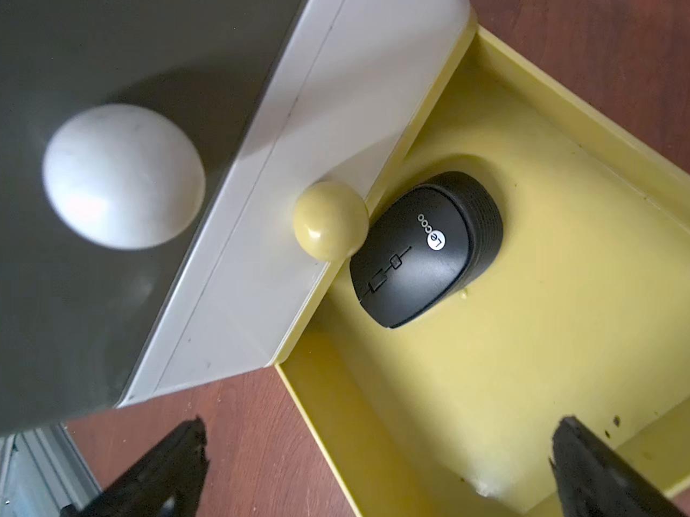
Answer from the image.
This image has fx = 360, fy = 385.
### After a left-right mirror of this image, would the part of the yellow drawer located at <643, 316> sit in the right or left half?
left

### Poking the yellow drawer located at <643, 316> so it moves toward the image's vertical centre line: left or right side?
right

